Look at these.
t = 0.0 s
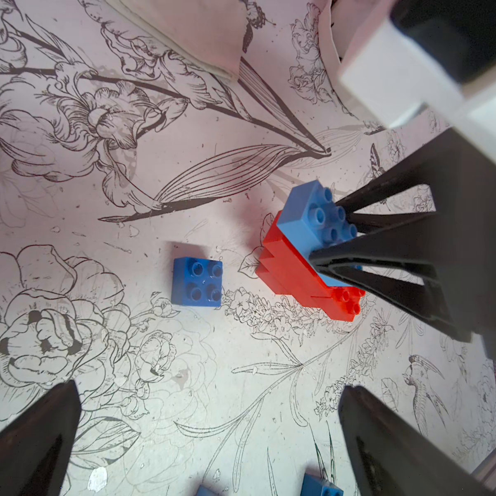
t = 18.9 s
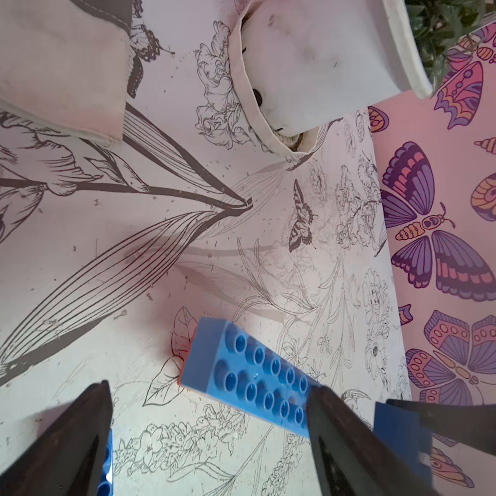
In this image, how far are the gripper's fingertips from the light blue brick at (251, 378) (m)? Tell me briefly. Approximately 0.051 m.
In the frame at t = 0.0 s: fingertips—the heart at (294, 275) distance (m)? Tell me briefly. Close to 0.137 m.
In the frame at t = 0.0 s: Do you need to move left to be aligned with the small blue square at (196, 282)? Yes
